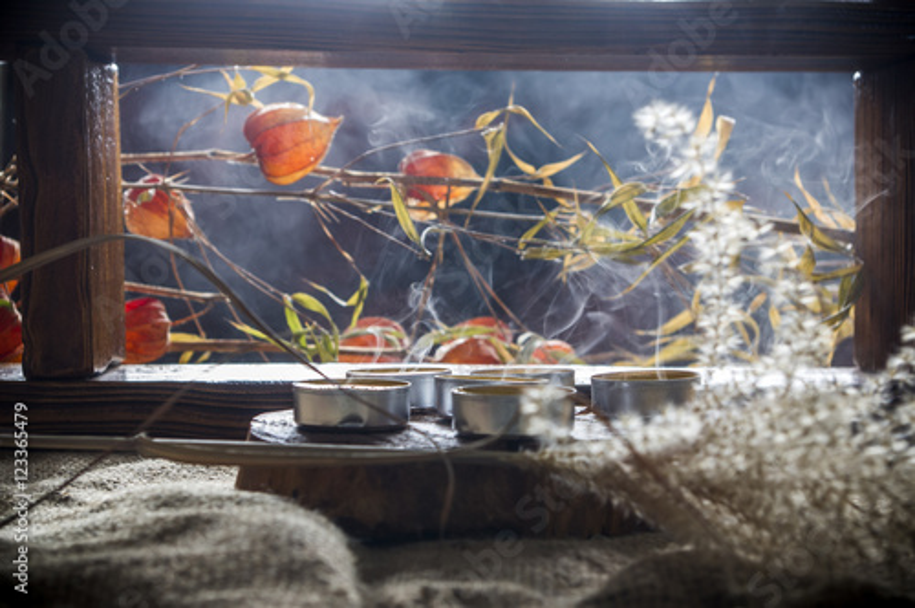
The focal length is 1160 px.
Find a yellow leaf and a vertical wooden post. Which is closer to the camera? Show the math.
Yellow leaf: at (493, 162), depth ≈ 50.4 cm
Vertical wooden post: at (68, 215), depth ≈ 44.5 cm
Depths: 44.5 < 50.4
Closer: vertical wooden post
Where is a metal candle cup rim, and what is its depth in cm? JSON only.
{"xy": [505, 409], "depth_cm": 36.4}
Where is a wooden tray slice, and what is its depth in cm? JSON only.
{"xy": [427, 488], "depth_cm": 35.8}
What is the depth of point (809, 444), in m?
0.309
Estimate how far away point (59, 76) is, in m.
0.445
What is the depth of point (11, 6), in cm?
43.9
